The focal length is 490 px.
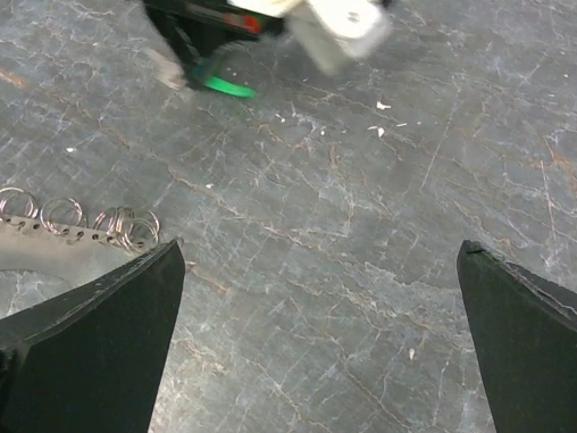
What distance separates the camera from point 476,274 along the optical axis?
0.131 meters

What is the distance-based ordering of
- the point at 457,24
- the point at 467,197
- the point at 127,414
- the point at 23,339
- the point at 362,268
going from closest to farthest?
the point at 23,339, the point at 127,414, the point at 362,268, the point at 467,197, the point at 457,24

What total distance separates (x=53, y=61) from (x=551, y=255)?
15.59 inches

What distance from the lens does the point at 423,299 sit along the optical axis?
0.292m

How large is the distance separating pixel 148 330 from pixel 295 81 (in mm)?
291

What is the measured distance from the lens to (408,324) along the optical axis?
0.936ft

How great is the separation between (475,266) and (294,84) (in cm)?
27.6

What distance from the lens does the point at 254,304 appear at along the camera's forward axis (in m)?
0.296

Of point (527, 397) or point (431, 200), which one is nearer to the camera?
point (527, 397)

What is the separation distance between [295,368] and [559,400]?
20.4 cm

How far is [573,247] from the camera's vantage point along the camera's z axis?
0.996 feet

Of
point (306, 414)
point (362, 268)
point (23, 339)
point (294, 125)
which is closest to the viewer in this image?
point (23, 339)

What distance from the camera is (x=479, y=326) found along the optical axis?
128mm

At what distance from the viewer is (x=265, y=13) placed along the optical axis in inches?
9.81

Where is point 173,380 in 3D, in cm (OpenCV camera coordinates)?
(-6.3, 9.0, 27.8)

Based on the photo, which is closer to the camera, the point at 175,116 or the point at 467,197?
the point at 467,197

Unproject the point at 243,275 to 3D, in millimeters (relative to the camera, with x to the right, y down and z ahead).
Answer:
(-27, 36, 305)

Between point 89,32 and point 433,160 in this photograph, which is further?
point 89,32

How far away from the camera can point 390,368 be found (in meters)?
0.275

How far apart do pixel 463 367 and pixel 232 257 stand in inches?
5.95

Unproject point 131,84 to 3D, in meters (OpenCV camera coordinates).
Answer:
(-0.120, -0.102, 0.384)

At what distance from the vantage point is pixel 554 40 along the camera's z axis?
392mm

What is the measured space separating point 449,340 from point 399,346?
0.097 feet
